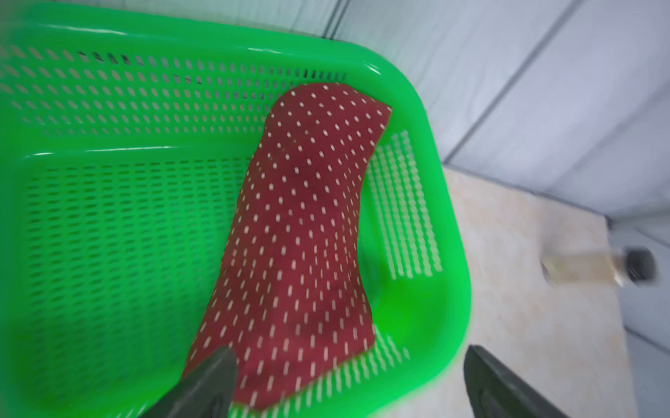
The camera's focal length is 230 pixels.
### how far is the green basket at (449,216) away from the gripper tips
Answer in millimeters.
154 mm.

